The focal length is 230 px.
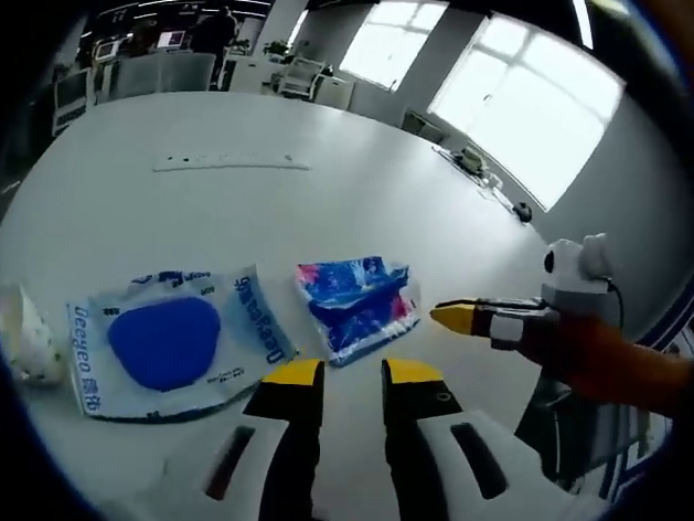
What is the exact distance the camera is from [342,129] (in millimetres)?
684

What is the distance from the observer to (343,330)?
8.33 inches

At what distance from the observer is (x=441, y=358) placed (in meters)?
0.247

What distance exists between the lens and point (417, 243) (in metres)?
0.389

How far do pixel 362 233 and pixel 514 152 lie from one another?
2288mm

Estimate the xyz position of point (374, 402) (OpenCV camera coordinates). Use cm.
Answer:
(2.5, 13.1, 18.5)

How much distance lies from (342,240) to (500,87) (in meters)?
2.667

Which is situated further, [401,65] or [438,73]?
[401,65]

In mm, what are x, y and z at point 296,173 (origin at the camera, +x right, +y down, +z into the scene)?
(-90, -152, 384)

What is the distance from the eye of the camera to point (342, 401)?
176 millimetres

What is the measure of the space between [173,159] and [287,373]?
389mm

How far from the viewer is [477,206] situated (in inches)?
29.25

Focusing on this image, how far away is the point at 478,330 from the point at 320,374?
0.500ft

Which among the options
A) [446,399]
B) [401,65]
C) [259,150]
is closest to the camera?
[446,399]

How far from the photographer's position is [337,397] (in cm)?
17.7

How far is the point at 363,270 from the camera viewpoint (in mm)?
282

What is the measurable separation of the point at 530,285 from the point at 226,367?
2.402 ft

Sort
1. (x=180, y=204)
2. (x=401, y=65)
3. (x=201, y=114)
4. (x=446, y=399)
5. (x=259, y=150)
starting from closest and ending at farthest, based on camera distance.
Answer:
(x=446, y=399) < (x=180, y=204) < (x=259, y=150) < (x=201, y=114) < (x=401, y=65)

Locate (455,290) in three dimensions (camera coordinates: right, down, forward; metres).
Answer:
(0.173, 0.049, 0.344)

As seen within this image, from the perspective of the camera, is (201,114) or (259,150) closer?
(259,150)

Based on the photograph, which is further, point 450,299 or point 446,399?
point 450,299

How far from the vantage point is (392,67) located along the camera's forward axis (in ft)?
8.134

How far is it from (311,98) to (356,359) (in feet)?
11.014
